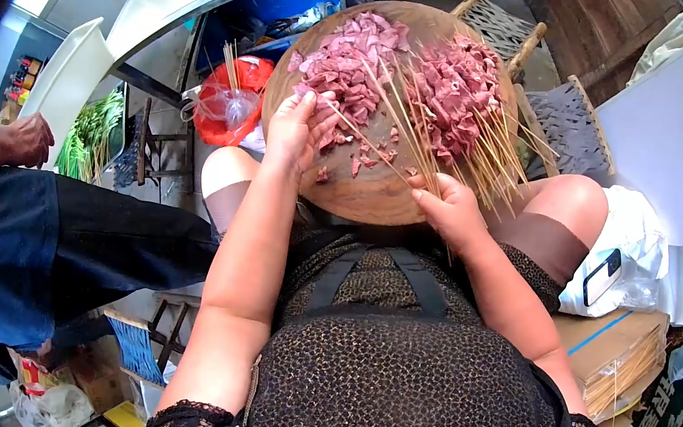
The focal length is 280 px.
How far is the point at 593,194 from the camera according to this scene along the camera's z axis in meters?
0.270

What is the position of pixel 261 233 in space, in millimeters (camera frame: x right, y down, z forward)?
(-94, 23, 311)

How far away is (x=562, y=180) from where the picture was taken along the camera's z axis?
32.3 cm

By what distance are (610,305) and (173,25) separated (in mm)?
1176

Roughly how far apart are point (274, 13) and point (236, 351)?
1.122 metres

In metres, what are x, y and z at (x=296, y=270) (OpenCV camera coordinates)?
(-0.070, 0.086, 0.412)

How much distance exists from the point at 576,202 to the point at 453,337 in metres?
0.273

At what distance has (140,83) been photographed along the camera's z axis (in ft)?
2.226

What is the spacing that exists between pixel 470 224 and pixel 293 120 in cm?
26.2

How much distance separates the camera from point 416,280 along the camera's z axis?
1.052ft

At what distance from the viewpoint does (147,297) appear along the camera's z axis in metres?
0.898

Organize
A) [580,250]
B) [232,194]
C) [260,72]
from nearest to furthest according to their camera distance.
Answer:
[580,250] → [232,194] → [260,72]

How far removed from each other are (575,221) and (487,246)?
0.486 ft

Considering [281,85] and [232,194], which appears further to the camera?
[281,85]

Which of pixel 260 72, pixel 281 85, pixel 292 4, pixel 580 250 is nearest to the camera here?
pixel 580 250

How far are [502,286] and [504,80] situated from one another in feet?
1.214

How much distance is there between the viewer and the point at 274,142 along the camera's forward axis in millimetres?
338

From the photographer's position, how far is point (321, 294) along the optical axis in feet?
1.062

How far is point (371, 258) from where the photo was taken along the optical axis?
15.23 inches

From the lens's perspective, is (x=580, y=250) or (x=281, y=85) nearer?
(x=580, y=250)

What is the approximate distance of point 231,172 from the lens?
40.6 cm

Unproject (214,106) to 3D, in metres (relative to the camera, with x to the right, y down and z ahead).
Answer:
(-0.365, -0.304, 0.682)

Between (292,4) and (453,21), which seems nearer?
(453,21)
